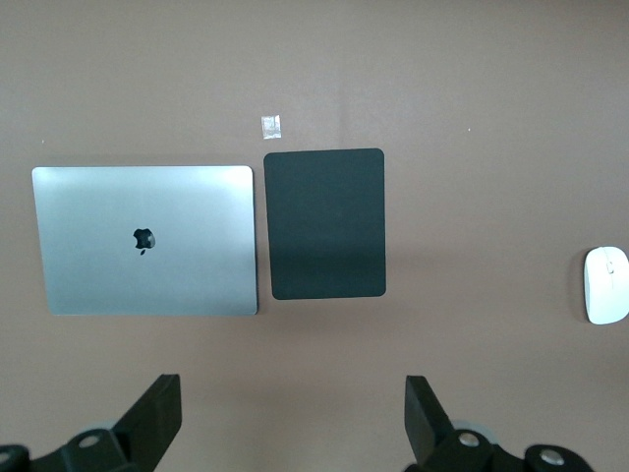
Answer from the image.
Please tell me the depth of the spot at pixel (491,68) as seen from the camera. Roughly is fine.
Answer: 49cm.
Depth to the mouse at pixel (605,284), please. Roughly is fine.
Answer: 52cm.
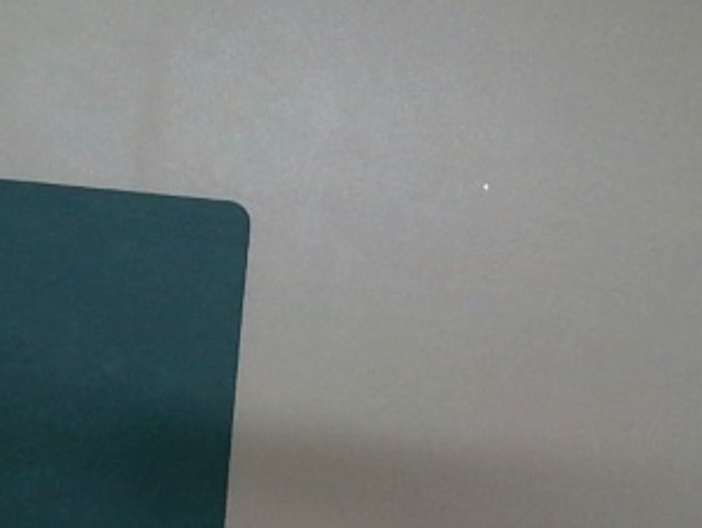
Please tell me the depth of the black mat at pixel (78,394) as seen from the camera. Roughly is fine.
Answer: 45cm.
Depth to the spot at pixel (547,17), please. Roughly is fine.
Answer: 47cm.
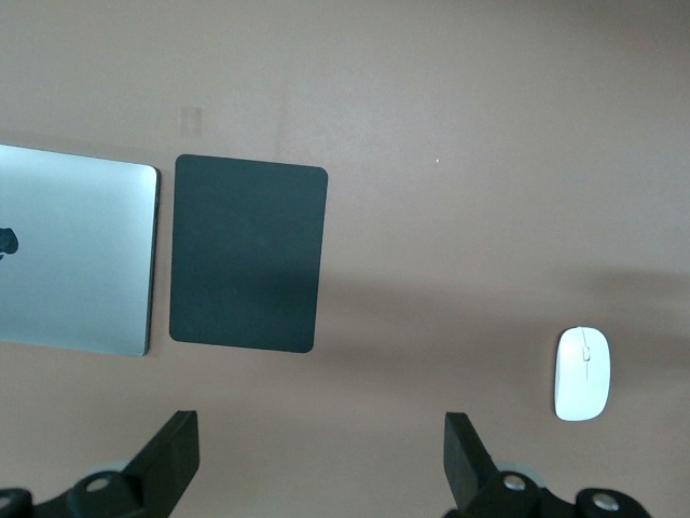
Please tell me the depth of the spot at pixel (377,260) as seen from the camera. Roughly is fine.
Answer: 46cm.
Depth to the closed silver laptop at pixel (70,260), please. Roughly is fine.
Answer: 44cm.
